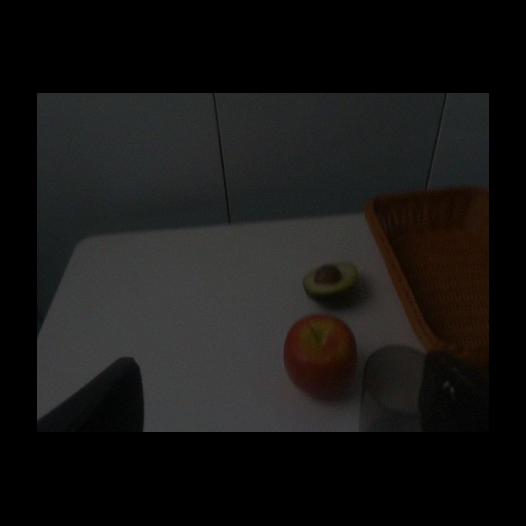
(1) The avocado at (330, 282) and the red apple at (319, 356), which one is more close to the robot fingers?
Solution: red apple
